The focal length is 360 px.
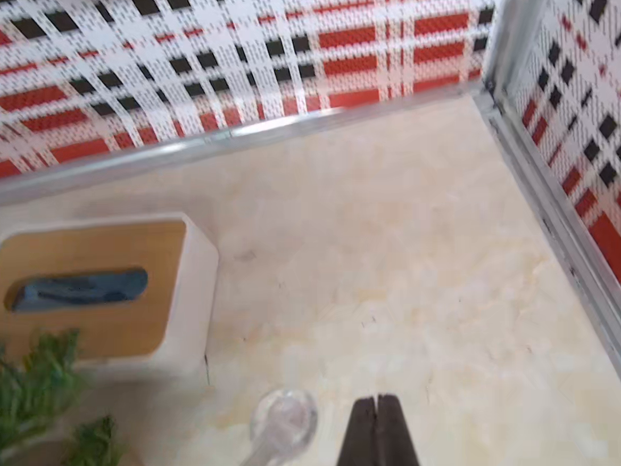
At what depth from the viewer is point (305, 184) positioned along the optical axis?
42.1 centimetres

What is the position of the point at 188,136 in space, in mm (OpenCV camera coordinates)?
(-158, -121, 514)

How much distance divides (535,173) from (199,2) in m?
0.415

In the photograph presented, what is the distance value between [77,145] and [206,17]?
248 millimetres

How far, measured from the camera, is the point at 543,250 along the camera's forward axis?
328 mm

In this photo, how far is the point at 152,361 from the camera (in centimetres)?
29.9

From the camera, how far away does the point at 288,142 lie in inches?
17.93

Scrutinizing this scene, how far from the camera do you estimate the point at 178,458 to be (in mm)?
318

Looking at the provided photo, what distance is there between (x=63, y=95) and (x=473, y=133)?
19.02 inches

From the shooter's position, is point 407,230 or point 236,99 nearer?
point 407,230

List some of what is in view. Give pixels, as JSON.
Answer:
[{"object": "string light", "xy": [284, 424]}]

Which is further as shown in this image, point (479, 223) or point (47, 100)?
point (47, 100)

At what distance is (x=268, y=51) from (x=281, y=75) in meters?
0.034

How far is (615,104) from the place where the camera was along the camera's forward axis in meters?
0.295

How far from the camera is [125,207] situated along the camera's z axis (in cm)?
45.2

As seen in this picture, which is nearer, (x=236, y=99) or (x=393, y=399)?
(x=393, y=399)

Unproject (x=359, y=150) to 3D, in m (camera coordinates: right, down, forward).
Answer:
(0.063, -0.093, 0.429)

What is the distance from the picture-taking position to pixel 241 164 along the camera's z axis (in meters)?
0.452
